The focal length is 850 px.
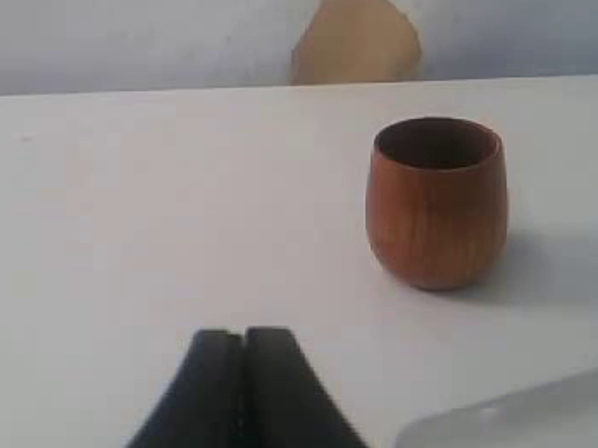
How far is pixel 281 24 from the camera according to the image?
0.74 metres

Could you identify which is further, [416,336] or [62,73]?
[62,73]

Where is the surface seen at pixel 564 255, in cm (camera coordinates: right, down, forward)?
(14.7, 1.7, 49.3)

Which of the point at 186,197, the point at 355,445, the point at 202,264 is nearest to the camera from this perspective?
the point at 355,445

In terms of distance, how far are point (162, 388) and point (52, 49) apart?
45.1cm

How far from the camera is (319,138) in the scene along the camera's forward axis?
2.116ft

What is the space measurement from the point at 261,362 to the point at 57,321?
0.37 m

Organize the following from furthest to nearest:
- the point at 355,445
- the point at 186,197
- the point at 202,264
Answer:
the point at 186,197
the point at 202,264
the point at 355,445

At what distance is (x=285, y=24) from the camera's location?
2.432ft

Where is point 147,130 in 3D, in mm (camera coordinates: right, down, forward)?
(-122, -76, 674)

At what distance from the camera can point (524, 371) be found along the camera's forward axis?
0.41 meters

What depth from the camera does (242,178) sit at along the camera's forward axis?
59.2 centimetres

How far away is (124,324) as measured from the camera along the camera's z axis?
448mm

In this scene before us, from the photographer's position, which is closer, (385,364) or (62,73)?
(385,364)

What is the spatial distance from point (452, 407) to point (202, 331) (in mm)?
127

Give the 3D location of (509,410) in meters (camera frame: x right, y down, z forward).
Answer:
(0.088, 0.078, 0.379)

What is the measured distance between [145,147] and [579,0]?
38.6 cm

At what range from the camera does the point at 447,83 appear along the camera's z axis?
0.73m

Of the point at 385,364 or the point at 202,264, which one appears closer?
the point at 385,364

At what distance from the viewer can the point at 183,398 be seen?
9.5cm

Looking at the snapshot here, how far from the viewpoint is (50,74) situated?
30.16 inches

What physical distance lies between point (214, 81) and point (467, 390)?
17.75 inches

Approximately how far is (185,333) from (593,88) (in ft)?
1.42
